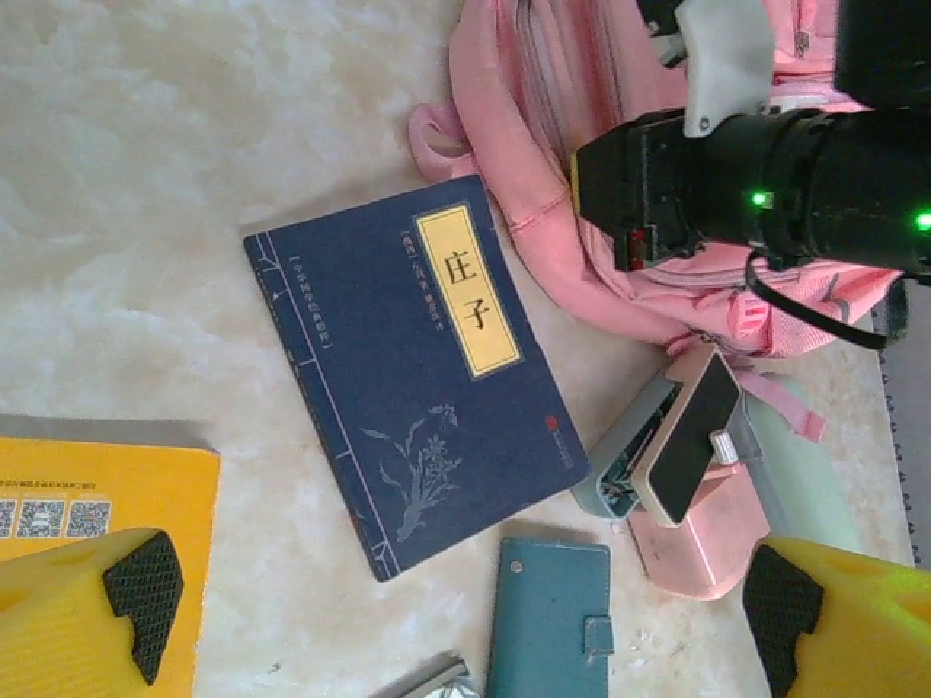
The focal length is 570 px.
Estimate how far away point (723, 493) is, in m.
0.36
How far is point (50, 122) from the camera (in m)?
0.25
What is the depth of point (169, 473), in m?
0.24
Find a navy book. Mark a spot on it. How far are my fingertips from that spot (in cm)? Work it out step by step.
Where the fingertips would meet: at (460, 562), depth ~ 9.4 cm
Navy book: at (409, 371), depth ~ 30.3 cm
Ahead = object depth - fingertip depth = 30.3 - 9.4 = 20.9 cm
Right of the fingertips ~ -2.5 cm
Down from the fingertips ~ -2.5 cm
Total distance = sqrt(ahead**2 + right**2 + down**2) = sqrt(20.9**2 + (-2.5)**2 + (-2.5)**2) = 21.2 cm
